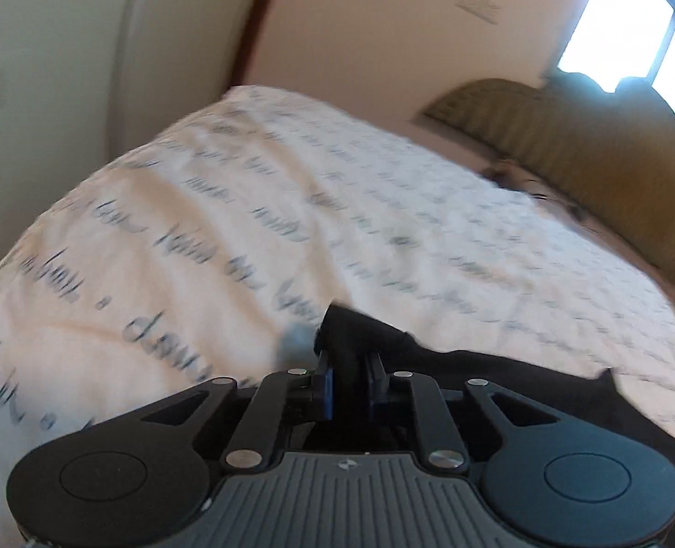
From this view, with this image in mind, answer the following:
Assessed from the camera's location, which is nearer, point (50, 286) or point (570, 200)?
point (50, 286)

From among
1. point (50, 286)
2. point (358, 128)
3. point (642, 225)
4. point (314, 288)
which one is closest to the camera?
point (50, 286)

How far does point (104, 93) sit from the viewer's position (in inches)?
20.04

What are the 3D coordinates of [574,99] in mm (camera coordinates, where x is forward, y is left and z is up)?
(1070, -995, 749)

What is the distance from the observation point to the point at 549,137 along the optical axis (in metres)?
1.196

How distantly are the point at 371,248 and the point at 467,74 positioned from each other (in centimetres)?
125.2

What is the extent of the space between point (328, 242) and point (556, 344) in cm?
25.1

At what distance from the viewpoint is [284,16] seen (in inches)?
42.47

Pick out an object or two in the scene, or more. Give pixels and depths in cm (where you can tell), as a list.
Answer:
- bright window [637, 38]
- script-printed bedspread [258, 190]: 27.3 cm
- black pants [365, 333]: 15.8 cm

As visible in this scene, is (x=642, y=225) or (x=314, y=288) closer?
(x=314, y=288)

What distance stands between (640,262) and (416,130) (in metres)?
1.410

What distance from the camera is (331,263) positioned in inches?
9.80

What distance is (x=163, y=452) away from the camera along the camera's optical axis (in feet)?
0.195

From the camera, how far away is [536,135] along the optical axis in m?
1.205

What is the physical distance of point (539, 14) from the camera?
921 millimetres

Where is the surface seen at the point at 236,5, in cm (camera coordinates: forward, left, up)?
(91.4, 36.3, 95.3)

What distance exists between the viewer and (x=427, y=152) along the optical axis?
0.610 m

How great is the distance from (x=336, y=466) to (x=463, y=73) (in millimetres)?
1452
